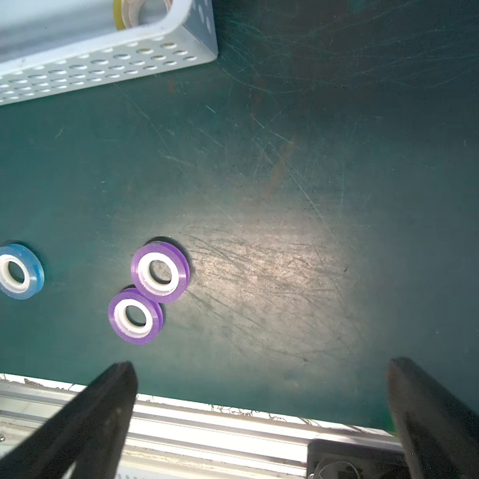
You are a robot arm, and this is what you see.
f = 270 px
depth reading for the purple roll at (161, 251) (centimetres)	23.8
the purple roll at (161, 251) sideways distance from gripper (centimetres; use signs: + is right)	-8.4
